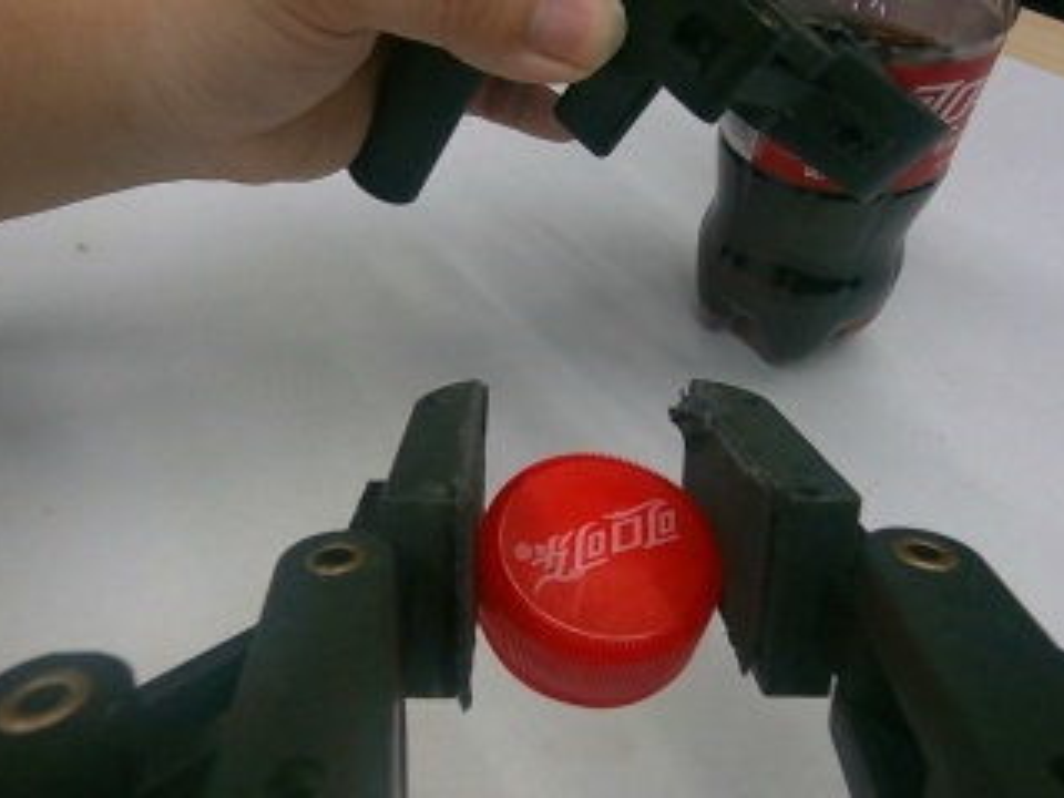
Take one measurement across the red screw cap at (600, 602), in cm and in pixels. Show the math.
Actual size ≈ 2.9 cm
Edge pixels: (600, 457), (600, 706)
Apparent size = 706 - 457 = 249 px
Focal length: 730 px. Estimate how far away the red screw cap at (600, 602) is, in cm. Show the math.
Depth = focal length * actual size / apparent size = 730 * 2.9 / 249 = 8.5 cm
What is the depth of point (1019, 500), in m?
0.206
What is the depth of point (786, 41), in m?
0.140
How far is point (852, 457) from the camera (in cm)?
21.8
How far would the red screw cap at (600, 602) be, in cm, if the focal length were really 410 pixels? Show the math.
Depth = focal length * actual size / apparent size = 410 * 2.9 / 249 = 4.8 cm
